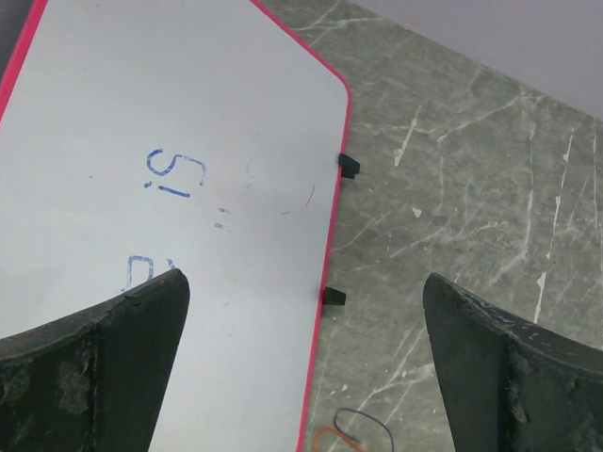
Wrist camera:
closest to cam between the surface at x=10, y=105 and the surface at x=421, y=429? surface at x=10, y=105
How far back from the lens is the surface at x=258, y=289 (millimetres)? 364
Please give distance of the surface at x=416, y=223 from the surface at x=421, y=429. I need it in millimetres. 229
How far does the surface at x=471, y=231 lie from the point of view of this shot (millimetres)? 497
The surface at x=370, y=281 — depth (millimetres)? 460
